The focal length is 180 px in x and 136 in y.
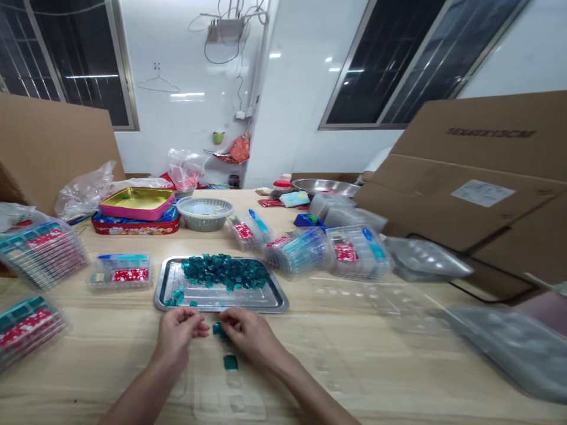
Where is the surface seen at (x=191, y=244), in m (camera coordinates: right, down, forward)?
(-0.300, 0.158, 0.606)

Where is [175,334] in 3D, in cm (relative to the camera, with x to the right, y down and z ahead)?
(-14.9, 25.2, 24.4)

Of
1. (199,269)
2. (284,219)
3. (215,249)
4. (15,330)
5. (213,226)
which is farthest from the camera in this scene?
(284,219)

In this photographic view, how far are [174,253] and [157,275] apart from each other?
11.8 cm

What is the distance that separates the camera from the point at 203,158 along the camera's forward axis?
2.930ft

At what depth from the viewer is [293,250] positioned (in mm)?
548

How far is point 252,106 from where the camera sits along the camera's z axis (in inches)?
63.85

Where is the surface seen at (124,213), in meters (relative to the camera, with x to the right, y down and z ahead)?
(-0.528, 0.004, 0.503)

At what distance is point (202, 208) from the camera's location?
738mm

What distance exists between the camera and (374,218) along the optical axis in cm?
85.8

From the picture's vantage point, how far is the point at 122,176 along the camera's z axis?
34.90 inches

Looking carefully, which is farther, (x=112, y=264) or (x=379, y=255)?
(x=379, y=255)

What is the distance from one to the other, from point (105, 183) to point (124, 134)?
5.072 ft

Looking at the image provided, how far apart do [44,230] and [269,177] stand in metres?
1.911

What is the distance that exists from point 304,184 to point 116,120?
1962 millimetres

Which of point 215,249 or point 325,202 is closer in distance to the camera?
point 215,249

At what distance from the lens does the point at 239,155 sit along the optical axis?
175.6cm

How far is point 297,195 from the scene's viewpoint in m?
1.105

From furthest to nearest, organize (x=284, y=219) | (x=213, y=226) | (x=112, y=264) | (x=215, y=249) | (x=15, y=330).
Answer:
(x=284, y=219) > (x=213, y=226) > (x=215, y=249) > (x=112, y=264) > (x=15, y=330)

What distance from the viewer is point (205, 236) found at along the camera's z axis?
0.666m

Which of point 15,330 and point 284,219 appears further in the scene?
point 284,219

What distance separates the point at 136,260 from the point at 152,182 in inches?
18.79

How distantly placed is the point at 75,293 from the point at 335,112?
2.875m
